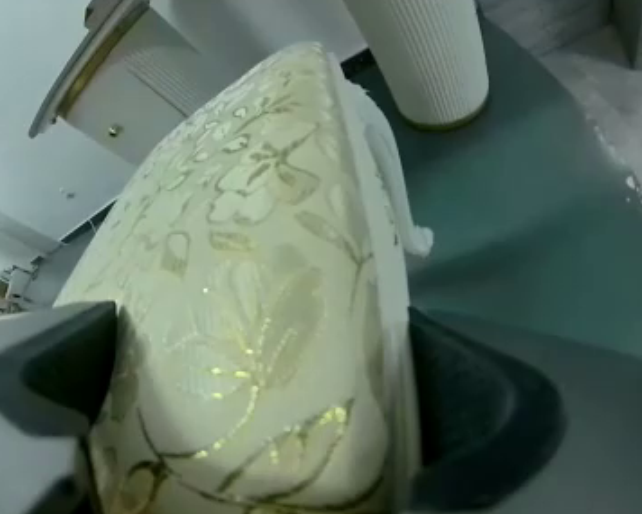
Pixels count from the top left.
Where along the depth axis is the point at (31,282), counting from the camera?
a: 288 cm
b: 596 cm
a
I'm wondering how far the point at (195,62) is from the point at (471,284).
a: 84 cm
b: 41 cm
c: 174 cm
a
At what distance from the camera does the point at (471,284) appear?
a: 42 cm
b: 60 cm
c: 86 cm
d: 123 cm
b
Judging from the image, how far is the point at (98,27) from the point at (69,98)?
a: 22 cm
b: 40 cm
a
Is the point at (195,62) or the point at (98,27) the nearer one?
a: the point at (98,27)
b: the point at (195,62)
a
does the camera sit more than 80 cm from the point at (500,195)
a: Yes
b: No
b
